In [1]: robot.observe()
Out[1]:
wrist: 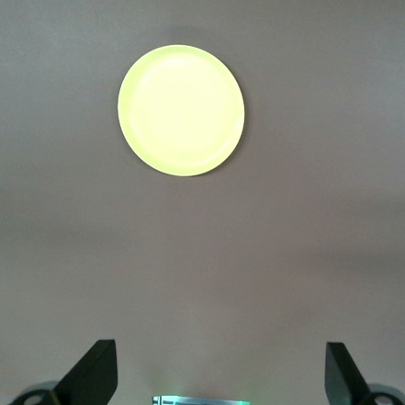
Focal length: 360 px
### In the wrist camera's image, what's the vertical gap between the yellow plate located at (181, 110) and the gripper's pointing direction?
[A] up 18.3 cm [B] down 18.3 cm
[A]

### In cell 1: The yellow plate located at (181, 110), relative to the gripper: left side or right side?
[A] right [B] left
[B]

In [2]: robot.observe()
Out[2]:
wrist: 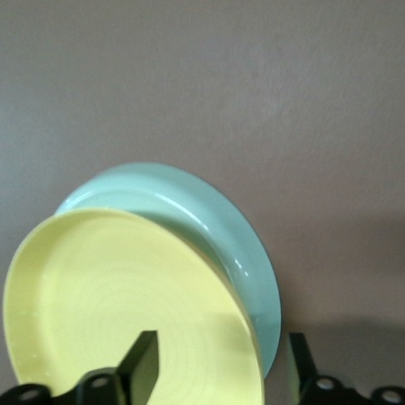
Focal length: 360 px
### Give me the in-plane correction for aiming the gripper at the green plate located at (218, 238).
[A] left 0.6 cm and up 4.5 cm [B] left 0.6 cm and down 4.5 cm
[A]

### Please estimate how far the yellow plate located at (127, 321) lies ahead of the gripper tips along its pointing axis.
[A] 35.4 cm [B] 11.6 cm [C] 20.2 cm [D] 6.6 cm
[D]

